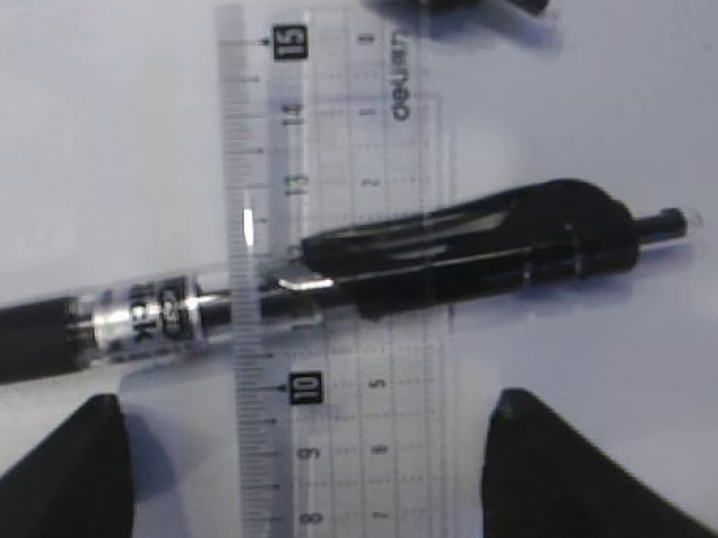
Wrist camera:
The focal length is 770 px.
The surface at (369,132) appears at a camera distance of 12.6 cm.
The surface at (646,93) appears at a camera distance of 13.0 cm.
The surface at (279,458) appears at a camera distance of 12.5 cm.
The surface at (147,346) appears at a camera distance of 11.6 cm.
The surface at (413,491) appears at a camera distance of 12.8 cm.
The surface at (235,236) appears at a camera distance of 12.4 cm.
